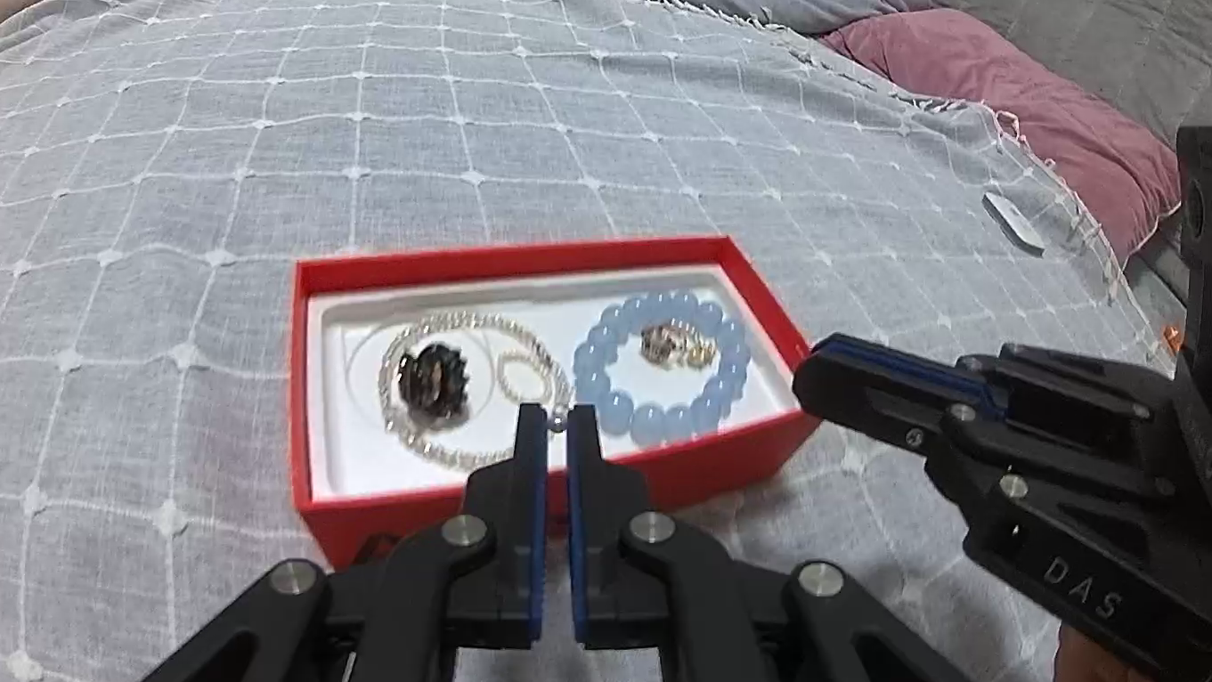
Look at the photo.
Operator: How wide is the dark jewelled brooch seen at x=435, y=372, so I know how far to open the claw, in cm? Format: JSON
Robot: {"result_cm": 2.1}
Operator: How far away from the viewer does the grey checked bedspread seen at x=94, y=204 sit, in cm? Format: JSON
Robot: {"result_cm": 24.5}
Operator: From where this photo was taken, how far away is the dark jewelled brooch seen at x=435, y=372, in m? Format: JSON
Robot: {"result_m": 0.164}
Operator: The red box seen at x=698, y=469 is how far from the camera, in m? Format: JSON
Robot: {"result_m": 0.166}
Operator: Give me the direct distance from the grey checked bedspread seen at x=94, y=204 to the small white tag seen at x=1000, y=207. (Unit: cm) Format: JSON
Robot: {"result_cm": 83.2}
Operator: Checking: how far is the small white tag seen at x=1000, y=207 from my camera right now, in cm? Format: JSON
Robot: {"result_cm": 47.5}
